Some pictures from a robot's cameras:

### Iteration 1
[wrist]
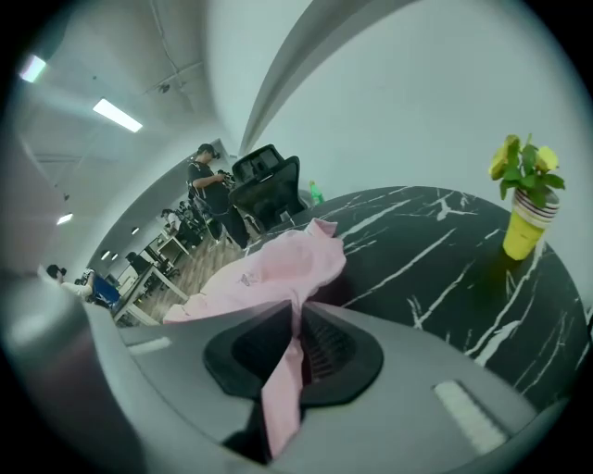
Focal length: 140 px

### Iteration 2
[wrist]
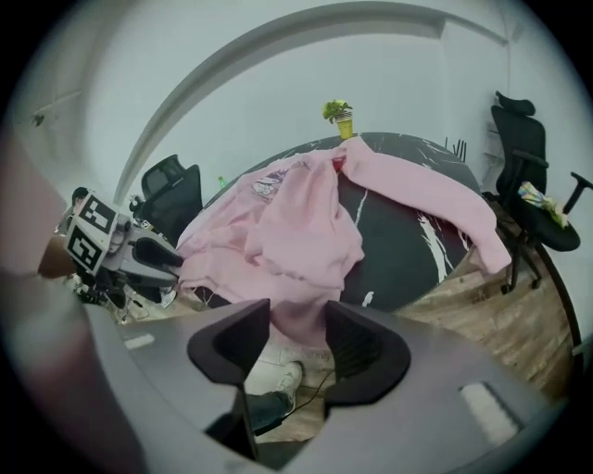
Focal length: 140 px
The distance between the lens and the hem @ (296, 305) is 10.6 centimeters.
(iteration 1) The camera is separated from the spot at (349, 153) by 73.9 centimeters.
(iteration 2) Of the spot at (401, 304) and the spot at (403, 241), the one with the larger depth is the spot at (403, 241).
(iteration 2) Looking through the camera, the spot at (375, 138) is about 40.7 centimeters away.
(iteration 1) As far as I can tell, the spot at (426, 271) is 15.8 centimeters from the camera.
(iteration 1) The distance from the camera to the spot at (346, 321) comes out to 7.2 centimeters.
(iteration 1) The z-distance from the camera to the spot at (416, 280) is 15.7 centimeters.
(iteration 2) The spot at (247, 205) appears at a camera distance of 24.8 centimeters.
